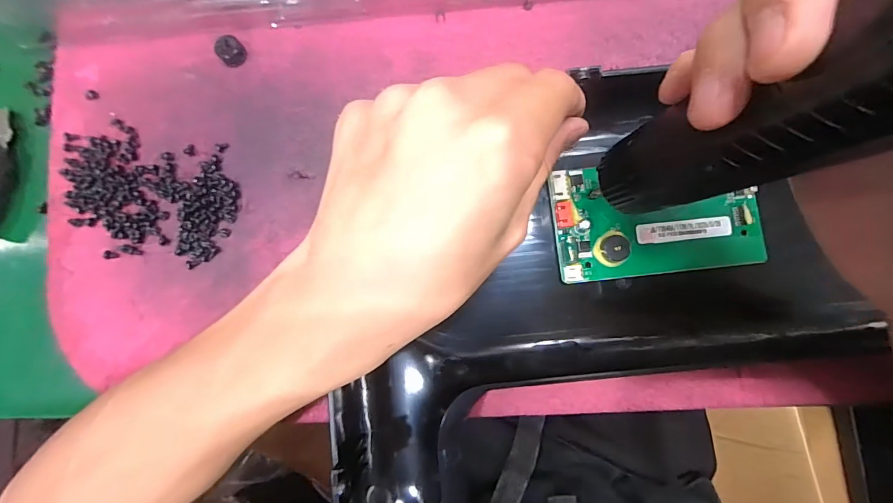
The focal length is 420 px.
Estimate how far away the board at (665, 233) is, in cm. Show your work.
Endpoints: (553, 229), (758, 206)
Physical size ≈ 10.7 cm
Apparent size = √((758 − 553)² + (229 − 206)²) = 206 px
Depth = focal length × physical size / apparent size = 420 × 10.7 / 206 = 21.8 cm
